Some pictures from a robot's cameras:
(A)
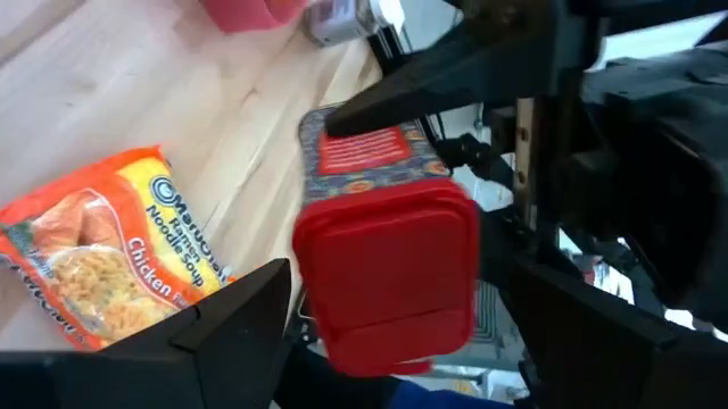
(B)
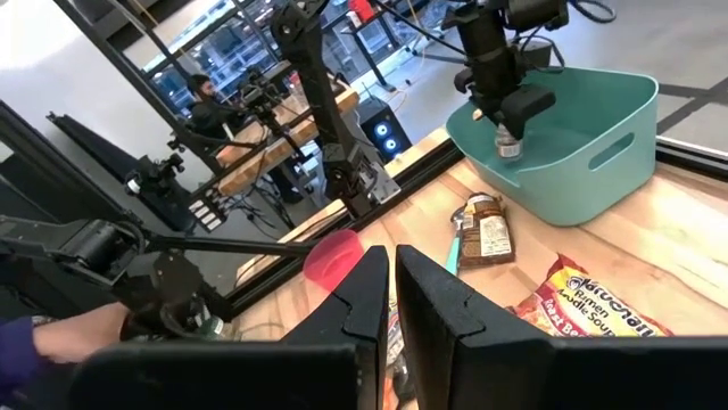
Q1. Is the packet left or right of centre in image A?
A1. Left.

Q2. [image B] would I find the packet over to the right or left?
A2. Right.

